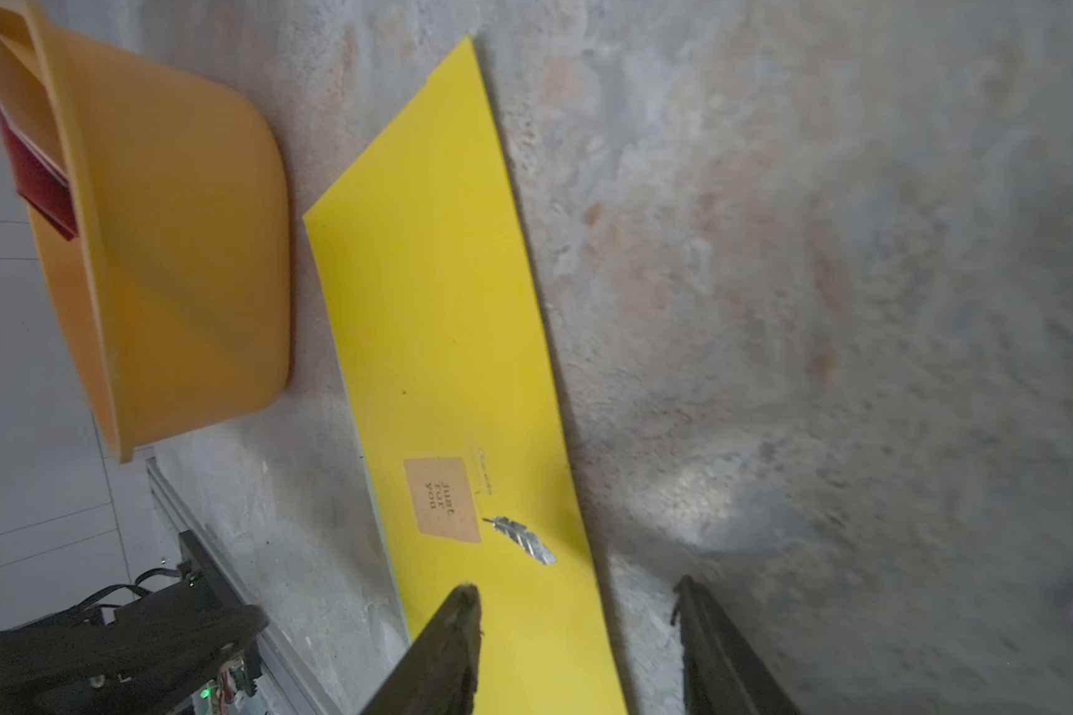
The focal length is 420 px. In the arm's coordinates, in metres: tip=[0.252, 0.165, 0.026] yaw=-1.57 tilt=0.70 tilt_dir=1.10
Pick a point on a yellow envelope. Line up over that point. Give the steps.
Yellow envelope: at (412, 228)
Where the gripper would land: (616, 563)
Gap right in the picture ~ -0.076 m
Gap up in the picture ~ 0.082 m
Picture right, in the arm's axes = (cos(yaw), sin(yaw)) = (cos(-1.57), sin(-1.57)) = (0.001, -1.000)
Picture up, in the arm's axes = (-sin(yaw), cos(yaw)) = (1.000, 0.001)
Move = gap right * picture right + gap up * picture up = -0.076 * (0.001, -1.000) + 0.082 * (1.000, 0.001) = (0.082, 0.076) m
Goal = tip + move = (0.252, 0.165) + (0.082, 0.076) = (0.334, 0.241) m
Length of the move = sqrt(0.082**2 + 0.076**2) = 0.112 m
Already lined up (within 0.02 m)? 0.112 >= 0.02, so no
